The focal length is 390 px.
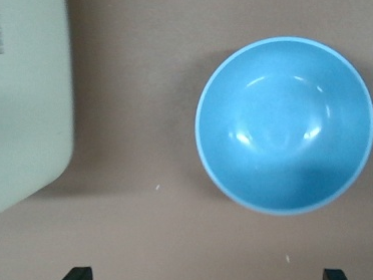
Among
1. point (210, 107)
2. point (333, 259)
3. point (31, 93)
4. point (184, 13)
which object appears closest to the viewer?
point (31, 93)

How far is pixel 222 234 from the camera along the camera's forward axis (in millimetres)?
357

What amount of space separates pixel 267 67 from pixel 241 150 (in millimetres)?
71

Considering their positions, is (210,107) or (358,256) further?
(358,256)

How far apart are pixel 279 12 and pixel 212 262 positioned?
23.1 centimetres

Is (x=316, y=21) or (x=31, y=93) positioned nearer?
(x=31, y=93)

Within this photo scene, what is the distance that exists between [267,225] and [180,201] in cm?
8.2

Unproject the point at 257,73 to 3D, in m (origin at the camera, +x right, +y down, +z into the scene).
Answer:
(0.058, -0.053, 0.309)

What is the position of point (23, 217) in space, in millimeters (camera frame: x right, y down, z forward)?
(-149, 72, 376)

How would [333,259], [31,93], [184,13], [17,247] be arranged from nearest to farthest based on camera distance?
[31,93], [184,13], [333,259], [17,247]

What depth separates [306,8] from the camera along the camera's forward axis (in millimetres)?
313

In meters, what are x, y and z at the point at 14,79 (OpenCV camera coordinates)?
(-0.102, -0.036, 0.246)

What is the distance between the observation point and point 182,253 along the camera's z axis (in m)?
0.364

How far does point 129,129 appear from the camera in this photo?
349 millimetres

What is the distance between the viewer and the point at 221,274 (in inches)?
14.32

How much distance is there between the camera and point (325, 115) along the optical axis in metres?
0.311

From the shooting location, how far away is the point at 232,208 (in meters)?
0.352

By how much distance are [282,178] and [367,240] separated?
108 millimetres

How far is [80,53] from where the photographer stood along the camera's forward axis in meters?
0.342

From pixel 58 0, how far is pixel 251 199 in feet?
0.684

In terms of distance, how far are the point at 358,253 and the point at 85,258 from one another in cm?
25.6

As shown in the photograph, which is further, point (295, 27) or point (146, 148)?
point (146, 148)

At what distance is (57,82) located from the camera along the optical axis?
0.976ft
